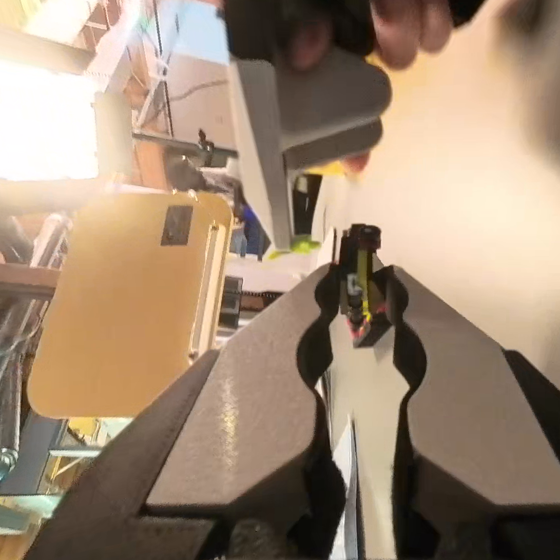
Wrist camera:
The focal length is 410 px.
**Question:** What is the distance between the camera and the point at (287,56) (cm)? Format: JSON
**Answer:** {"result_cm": 15.8}

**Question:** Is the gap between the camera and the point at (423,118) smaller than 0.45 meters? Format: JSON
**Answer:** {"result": true}

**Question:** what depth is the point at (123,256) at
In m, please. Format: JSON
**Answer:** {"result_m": 0.671}

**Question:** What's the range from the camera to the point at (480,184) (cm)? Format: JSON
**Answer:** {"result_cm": 17.8}

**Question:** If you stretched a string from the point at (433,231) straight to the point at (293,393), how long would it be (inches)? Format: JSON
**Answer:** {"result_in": 6.8}

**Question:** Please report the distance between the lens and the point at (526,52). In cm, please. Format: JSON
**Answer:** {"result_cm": 15.4}

